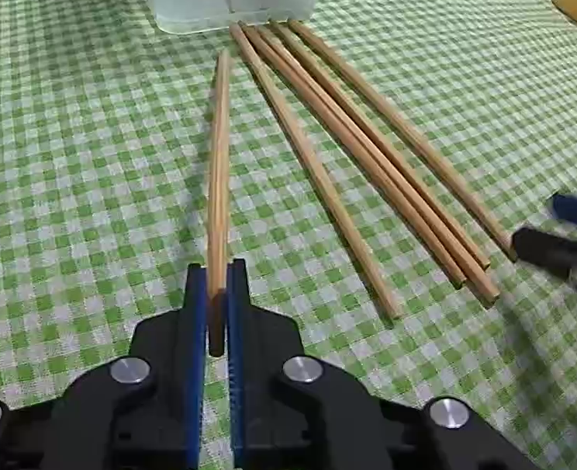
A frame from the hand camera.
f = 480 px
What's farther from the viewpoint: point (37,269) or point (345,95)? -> Point (345,95) is the more distant one.
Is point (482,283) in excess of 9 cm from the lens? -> Yes
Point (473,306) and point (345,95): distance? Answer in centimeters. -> Estimated: 15.1 cm.
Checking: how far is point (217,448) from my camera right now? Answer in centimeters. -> Around 15.8 cm.
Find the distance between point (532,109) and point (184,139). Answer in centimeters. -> That's roughly 25.6 cm.
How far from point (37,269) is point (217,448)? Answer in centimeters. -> 10.7 cm
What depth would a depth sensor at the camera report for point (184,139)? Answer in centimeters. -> That's 24.8 cm.
